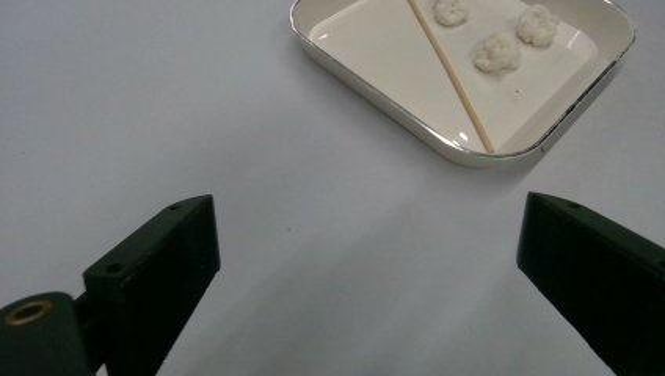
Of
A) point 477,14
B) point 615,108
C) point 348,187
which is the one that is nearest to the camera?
point 348,187

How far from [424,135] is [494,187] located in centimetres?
4.0

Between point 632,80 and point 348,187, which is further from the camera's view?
point 632,80

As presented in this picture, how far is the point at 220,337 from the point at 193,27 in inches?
7.26

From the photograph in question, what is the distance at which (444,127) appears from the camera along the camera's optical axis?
171mm

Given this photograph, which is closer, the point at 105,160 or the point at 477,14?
the point at 105,160

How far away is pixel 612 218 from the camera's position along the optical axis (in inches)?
5.84

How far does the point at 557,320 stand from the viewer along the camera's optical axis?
12.7 cm

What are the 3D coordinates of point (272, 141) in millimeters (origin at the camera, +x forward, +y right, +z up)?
(168, -30, 23)

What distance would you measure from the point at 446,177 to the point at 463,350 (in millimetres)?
73

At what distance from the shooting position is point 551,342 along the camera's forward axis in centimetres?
12.3

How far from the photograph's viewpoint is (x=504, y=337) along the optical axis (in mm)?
124

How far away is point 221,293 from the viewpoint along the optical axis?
132 mm

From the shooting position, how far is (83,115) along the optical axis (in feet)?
0.576

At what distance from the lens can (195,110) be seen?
0.583ft

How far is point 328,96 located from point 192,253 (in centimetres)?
12.6

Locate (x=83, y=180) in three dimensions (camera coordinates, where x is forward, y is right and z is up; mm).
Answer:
(156, -115, 3)

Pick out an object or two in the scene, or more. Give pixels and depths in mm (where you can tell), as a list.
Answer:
- tray (377,85)
- skewer (450,72): 187 mm
